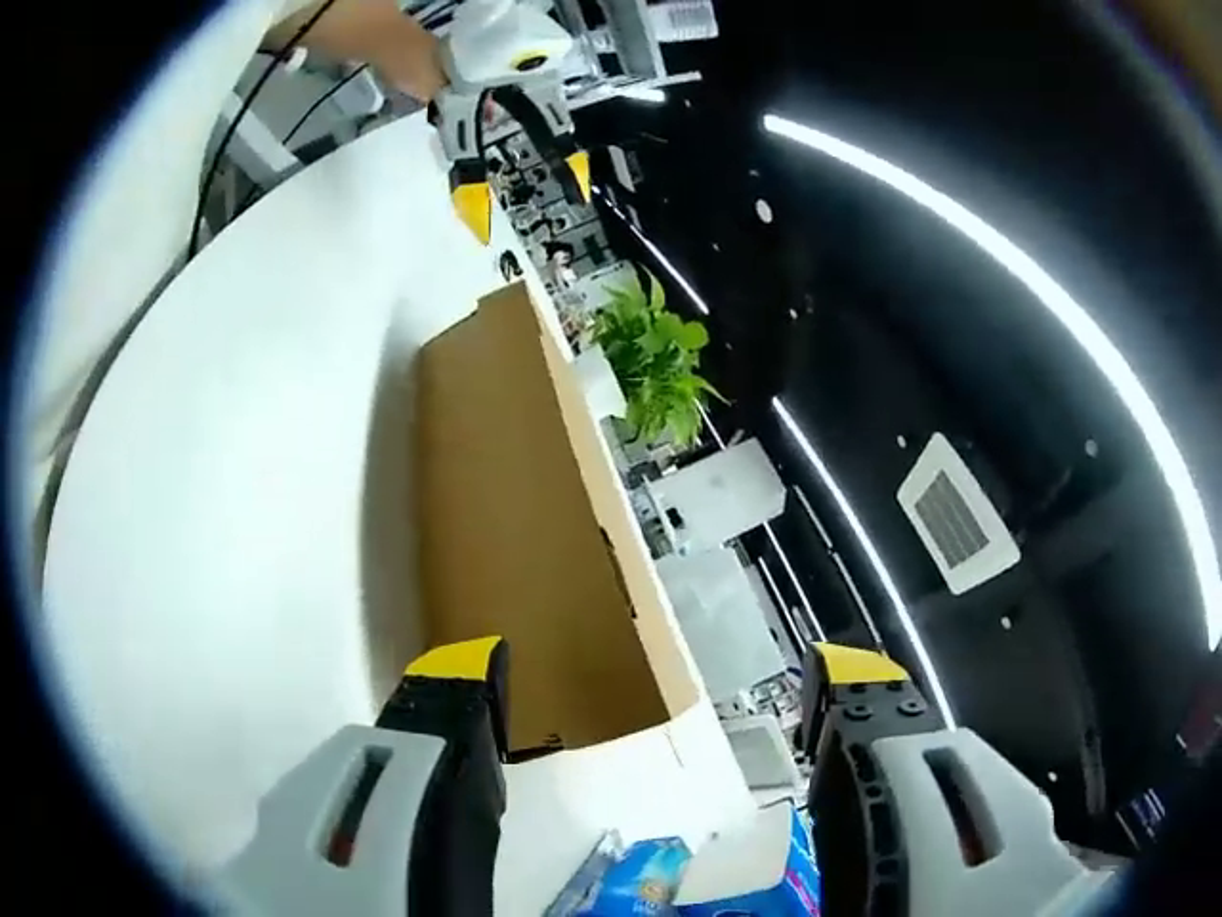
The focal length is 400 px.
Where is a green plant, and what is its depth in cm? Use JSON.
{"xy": [652, 348], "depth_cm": 75.2}
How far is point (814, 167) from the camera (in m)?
2.017
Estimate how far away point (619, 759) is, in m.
0.276
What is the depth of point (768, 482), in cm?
504.6
